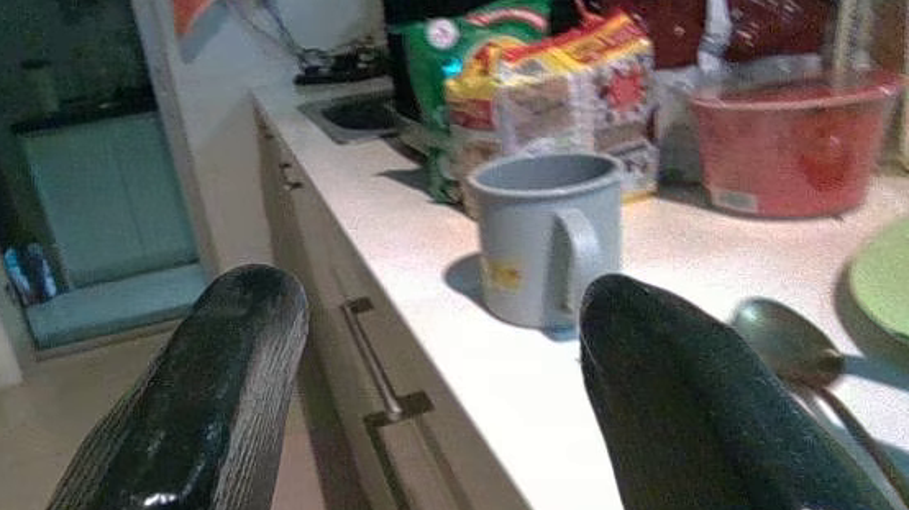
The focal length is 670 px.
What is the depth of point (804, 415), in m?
0.06
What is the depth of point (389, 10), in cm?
84.6
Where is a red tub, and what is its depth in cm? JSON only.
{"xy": [794, 143], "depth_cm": 42.8}
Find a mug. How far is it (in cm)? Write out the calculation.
Position in the image: (548, 243)
Opposite edges: (479, 244), (621, 244)
Size in pixels = 621 − 479 = 142 px
Actual size ≈ 7.5 cm
Distance = focal length × actual size ÷ size in pixels = 670 × 7.5 ÷ 142 = 35.4 cm
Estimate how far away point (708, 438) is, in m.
0.07
